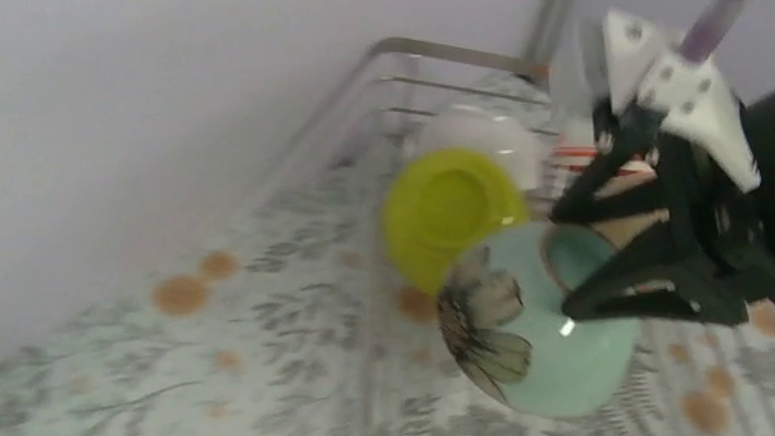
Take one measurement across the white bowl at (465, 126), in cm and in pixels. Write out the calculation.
Real span ~ 10.0 cm
Edges: (423, 125), (540, 161)
Apparent span = sqrt((540 - 423)**2 + (161 - 125)**2) = 122 px
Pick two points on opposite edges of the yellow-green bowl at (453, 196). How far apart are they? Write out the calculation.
Real span ~ 9.9 cm
Edges: (388, 254), (499, 168)
Apparent span = sqrt((499 - 388)**2 + (254 - 168)**2) = 140 px
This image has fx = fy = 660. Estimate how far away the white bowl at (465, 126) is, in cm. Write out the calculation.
Depth = focal length * real span / apparent span = 660 * 10.0 / 122 = 54.1 cm
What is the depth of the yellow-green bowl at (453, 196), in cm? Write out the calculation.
Depth = focal length * real span / apparent span = 660 * 9.9 / 140 = 46.7 cm
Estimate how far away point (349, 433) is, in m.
0.44
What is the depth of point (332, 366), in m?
0.47
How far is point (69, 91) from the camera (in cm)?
35.4
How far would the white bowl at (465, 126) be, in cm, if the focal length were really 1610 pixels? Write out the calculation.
Depth = focal length * real span / apparent span = 1610 * 10.0 / 122 = 132.0 cm
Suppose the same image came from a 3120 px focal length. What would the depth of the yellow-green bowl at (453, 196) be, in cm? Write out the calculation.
Depth = focal length * real span / apparent span = 3120 * 9.9 / 140 = 220.6 cm
